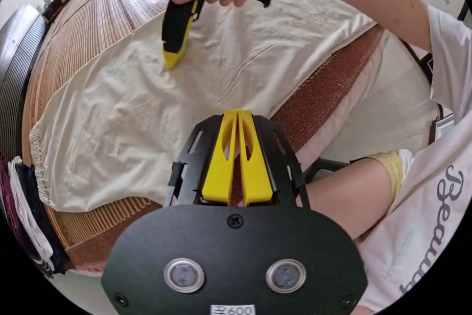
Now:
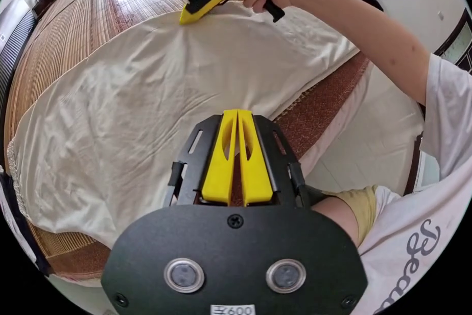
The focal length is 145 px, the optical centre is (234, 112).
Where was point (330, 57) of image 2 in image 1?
[348, 29]
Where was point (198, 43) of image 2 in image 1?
[245, 17]
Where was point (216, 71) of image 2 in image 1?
[265, 37]
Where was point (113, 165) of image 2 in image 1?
[181, 115]
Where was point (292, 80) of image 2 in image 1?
[323, 45]
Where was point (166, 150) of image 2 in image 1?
[235, 95]
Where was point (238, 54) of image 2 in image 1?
[279, 26]
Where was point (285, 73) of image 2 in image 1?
[317, 40]
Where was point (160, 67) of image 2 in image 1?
[217, 35]
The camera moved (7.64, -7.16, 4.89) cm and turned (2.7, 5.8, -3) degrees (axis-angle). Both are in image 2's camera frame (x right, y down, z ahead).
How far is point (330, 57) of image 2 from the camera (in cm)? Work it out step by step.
In image 1: (348, 29)
Lens distortion: too large to triangulate
Estimated depth ≈ 30.5 cm
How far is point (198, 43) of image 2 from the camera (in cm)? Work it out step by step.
In image 1: (245, 17)
Lens distortion: too large to triangulate
Estimated depth ≈ 26.3 cm
